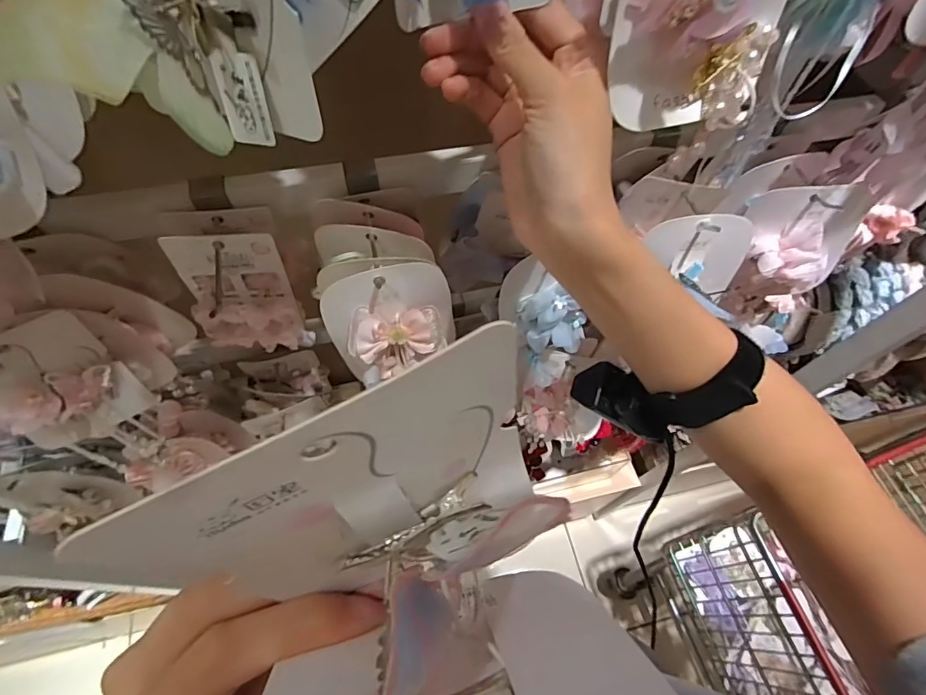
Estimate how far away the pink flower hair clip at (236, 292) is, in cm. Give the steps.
Edge pixels: (158, 239), (313, 342)
Real size ≈ 13.3 cm
Size in the image = sqrt((313 - 158)^2 + (342 - 239)^2) = 186 px
Focal length ≈ 470 px
Distance = focal length * real size / size in the image = 470 * 13.3 / 186 = 33.6 cm
